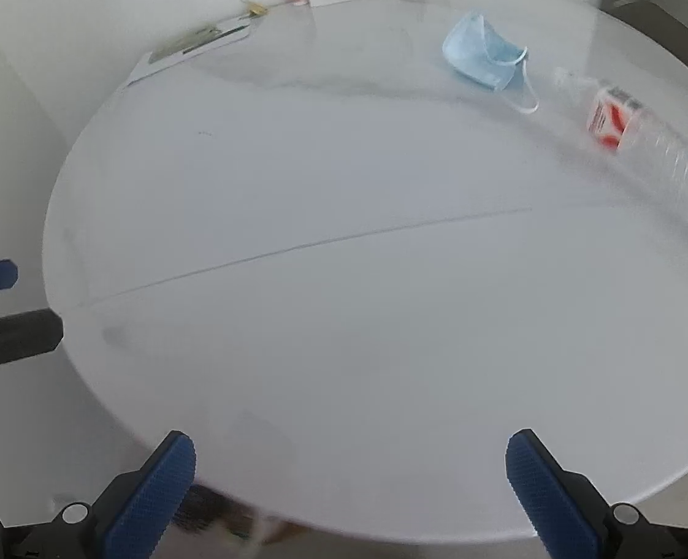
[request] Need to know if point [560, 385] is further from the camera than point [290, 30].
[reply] No
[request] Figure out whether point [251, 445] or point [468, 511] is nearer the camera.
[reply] point [468, 511]
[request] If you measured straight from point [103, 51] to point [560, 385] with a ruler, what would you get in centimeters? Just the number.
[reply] 117.3
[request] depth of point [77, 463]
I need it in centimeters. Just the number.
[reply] 68.5
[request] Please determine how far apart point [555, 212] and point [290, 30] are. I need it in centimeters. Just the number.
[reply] 59.4
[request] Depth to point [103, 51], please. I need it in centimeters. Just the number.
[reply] 72.2
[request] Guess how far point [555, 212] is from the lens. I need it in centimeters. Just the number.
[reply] 29.6
